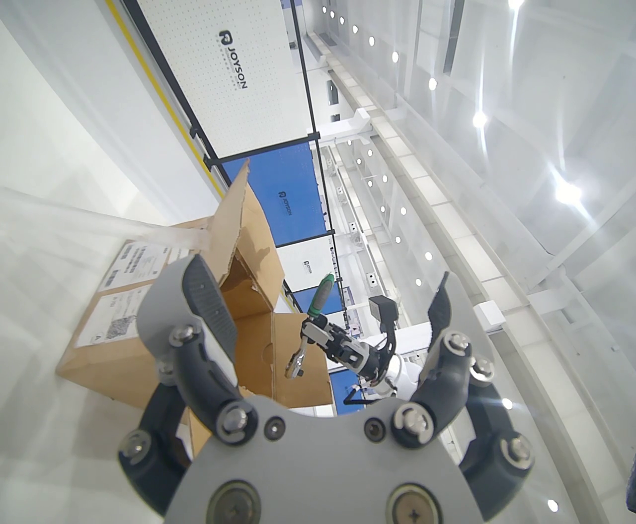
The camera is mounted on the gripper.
Between the spot at (559, 365) and the spot at (124, 29), the object deeper in the scene is the spot at (559, 365).
Between the spot at (79, 160) and the spot at (275, 224), the one that lies farther from the camera is the spot at (275, 224).
The depth at the spot at (107, 497) is 0.8 ft.
Of the two, the spot at (547, 76) and the spot at (102, 422), the farther is the spot at (547, 76).
